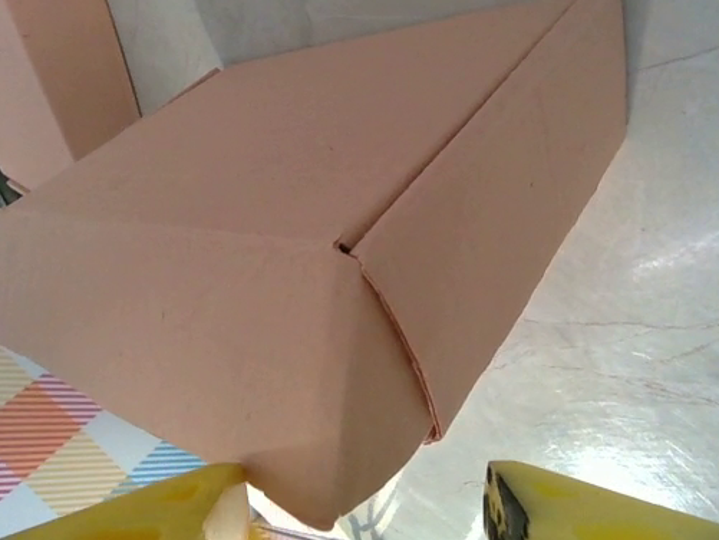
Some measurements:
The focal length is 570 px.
Camera distance of the spot at pixel (350, 447)?
Along the camera's viewing axis, the spot at pixel (350, 447) is 83 mm out.

Camera-to-spot at pixel (441, 270) range?
Looking through the camera, the spot at pixel (441, 270) is about 93 mm away.

So how far away from us is the spot at pixel (360, 310) in this picture?
Seen from the camera, the spot at pixel (360, 310) lies at a depth of 80 mm.

Judging by depth only, is the spot at pixel (513, 478) nearer to the viewer than the spot at pixel (583, 366)? Reply YES or NO.
YES

Which is the more distant of the spot at pixel (63, 425) and the spot at pixel (313, 424)?
Seen from the camera, of the spot at pixel (63, 425) and the spot at pixel (313, 424) the further one is the spot at pixel (63, 425).

Report the point-to-point distance between the spot at pixel (513, 478) and the spot at pixel (583, 366).
Between the spot at pixel (513, 478) and the spot at pixel (583, 366), the distance is 147 mm.

